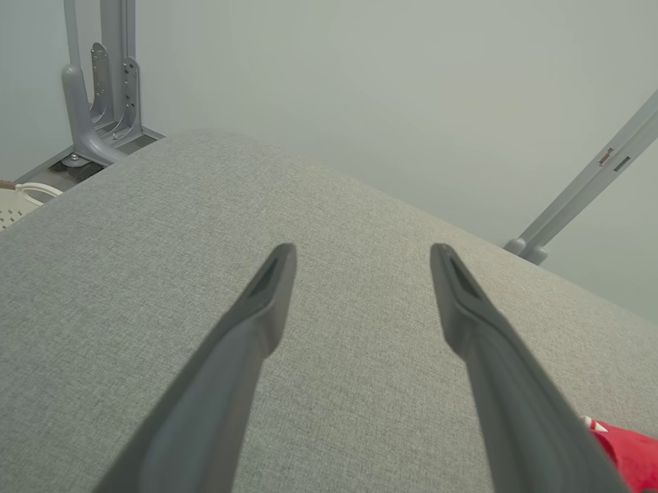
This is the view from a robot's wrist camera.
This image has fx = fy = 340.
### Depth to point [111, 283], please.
That's 10 in.

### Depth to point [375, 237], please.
That's 15 in.

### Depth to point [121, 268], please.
That's 10 in.

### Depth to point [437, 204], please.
That's 30 in.

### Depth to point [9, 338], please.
That's 8 in.

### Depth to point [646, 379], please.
That's 14 in.

